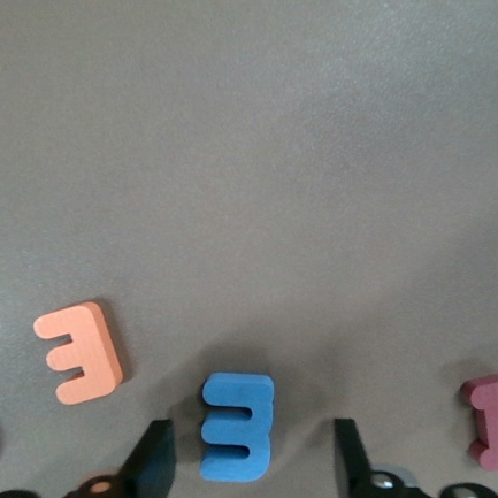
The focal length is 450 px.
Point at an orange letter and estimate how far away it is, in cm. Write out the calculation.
Location: (91, 351)
Endpoints: (64, 310), (94, 397)
Size in pixels = √((94 − 64)² + (397 − 310)²) = 92 px
Real size ≈ 3.1 cm
Depth = focal length × real size ÷ size in pixels = 450 × 3.1 ÷ 92 = 15.2 cm
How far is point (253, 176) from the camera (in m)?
0.149
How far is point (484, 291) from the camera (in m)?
0.157
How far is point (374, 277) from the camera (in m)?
0.155
